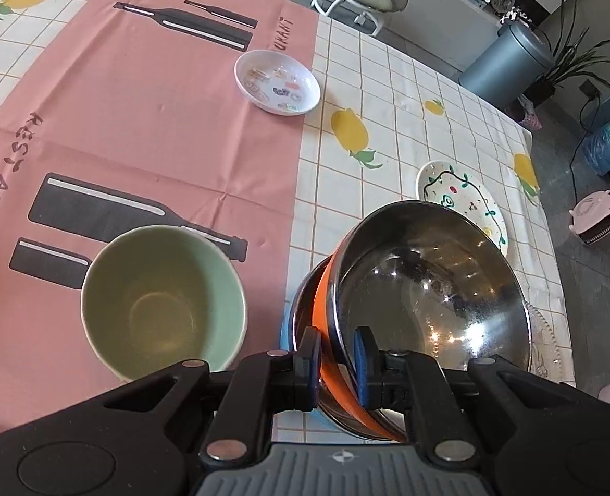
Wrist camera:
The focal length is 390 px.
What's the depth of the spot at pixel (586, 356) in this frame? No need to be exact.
Approximately 113 cm.
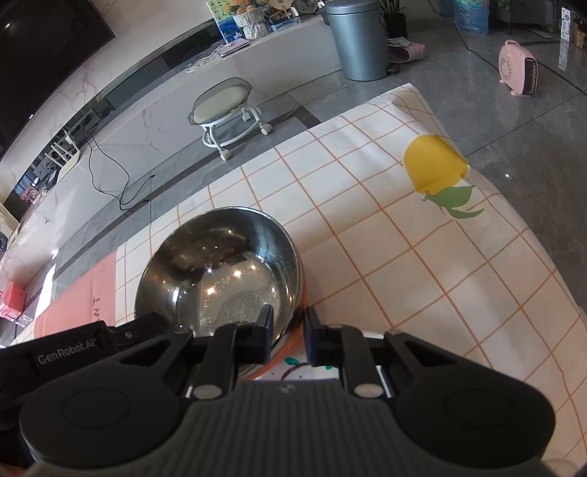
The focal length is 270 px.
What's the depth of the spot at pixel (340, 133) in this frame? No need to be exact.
Approximately 31 cm.
